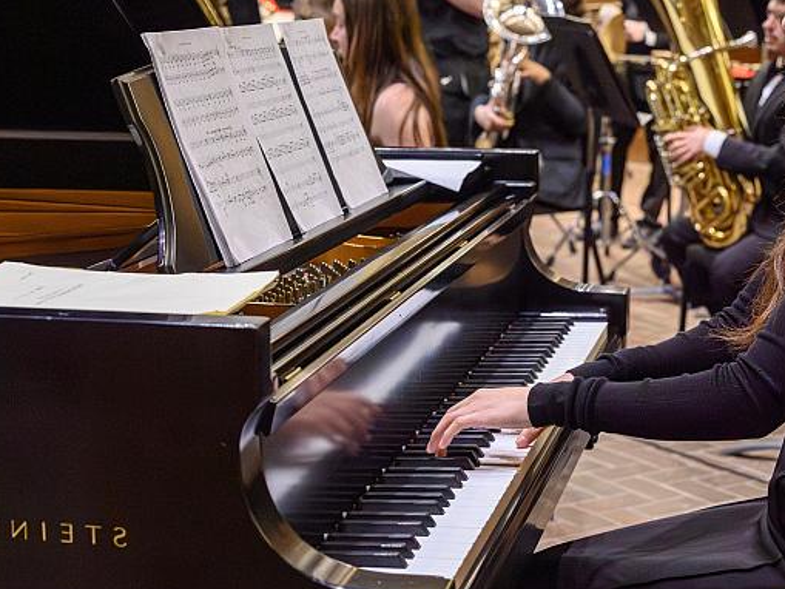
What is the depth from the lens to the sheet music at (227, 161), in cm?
221.5
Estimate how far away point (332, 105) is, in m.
2.631
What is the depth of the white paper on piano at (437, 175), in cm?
319.7
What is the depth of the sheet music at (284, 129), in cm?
241.0
